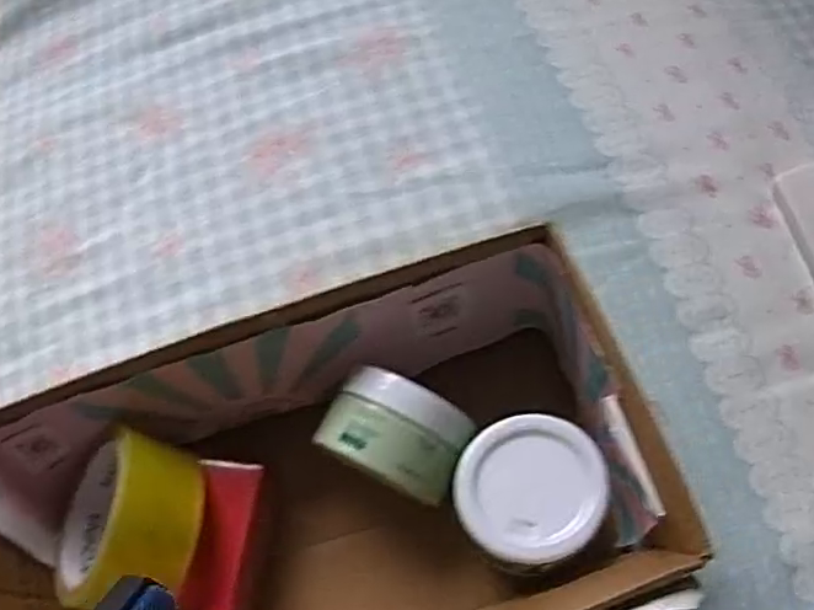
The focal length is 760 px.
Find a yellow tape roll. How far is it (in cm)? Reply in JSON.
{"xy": [134, 520], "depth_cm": 32.0}
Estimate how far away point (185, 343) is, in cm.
33.0
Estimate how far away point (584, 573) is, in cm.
37.4
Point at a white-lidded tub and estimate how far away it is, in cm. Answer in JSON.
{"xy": [529, 486], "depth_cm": 35.2}
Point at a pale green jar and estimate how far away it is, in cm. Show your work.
Pixel: (392, 433)
Opposite edges: (334, 398), (456, 465)
Size in pixels = sqrt((456 - 334)^2 + (465 - 398)^2) = 139 px
Actual size: about 6.6 cm
Depth = focal length * actual size / size in pixels = 760 * 6.6 / 139 = 36.1 cm
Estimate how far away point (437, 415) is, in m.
0.36
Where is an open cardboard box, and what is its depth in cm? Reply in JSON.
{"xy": [670, 535], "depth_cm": 31.9}
